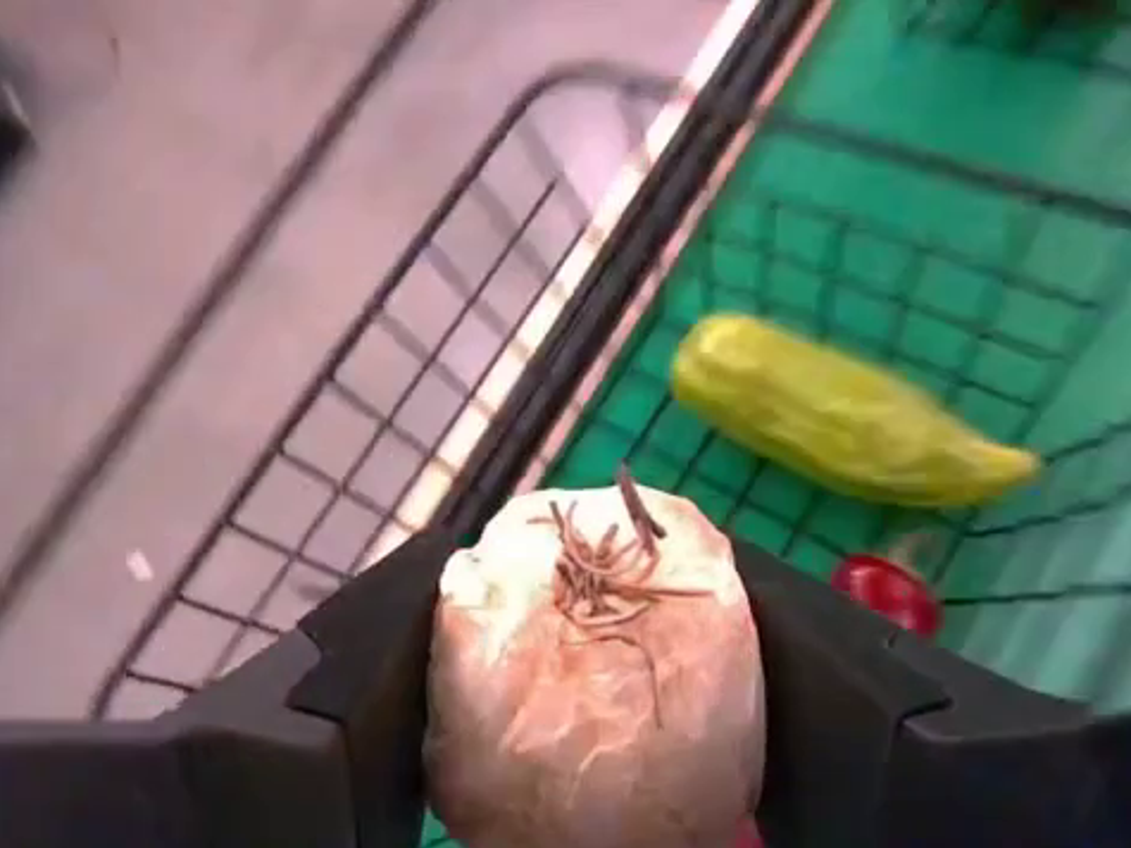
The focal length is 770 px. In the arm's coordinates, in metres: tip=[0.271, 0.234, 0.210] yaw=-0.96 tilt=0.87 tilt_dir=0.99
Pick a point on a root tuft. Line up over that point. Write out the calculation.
Root tuft: pixel (596, 568)
Where the gripper would land: (583, 571)
Offset right in the image ≈ 0.009 m
Offset up in the image ≈ -0.006 m
Image right, in the arm's axes = (cos(yaw), sin(yaw)) = (cos(-0.96), sin(-0.96)) = (0.574, -0.819)
Image up, in the arm's axes = (-sin(yaw), cos(yaw)) = (0.819, 0.574)
Move = offset right * image right + offset up * image up = 0.009 * (0.574, -0.819) + (-0.006) * (0.819, 0.574) = (0.000, -0.011) m
Goal = tip + move = (0.271, 0.234) + (0.000, -0.011) = (0.271, 0.223) m
Length of the move = sqrt(0.000^2 + (-0.011)^2) = 0.011 m
Lined up before moving (within 0.02 m)? 0.011 < 0.02, so yes
